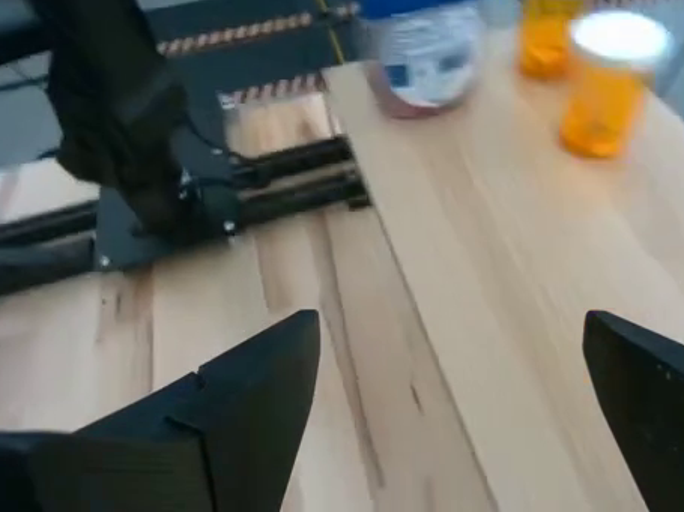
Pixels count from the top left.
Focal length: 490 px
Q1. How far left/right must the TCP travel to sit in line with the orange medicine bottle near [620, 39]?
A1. 9 centimetres right

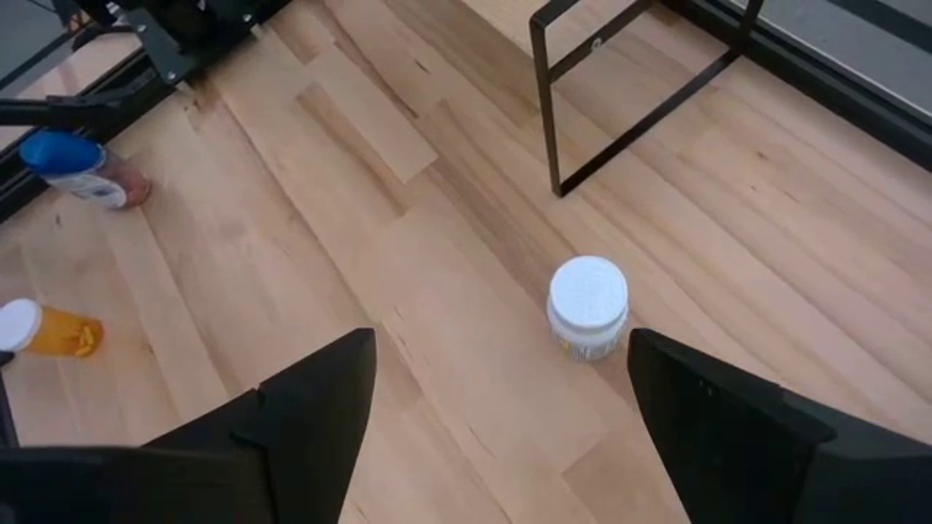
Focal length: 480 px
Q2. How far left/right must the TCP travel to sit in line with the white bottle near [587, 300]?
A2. 6 centimetres right

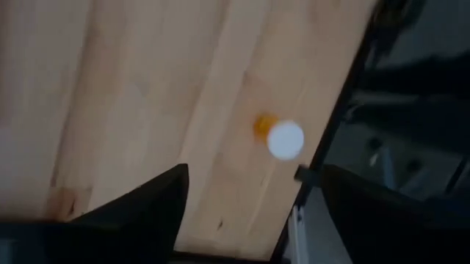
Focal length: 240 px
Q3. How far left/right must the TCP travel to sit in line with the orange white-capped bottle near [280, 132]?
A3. 4 centimetres right

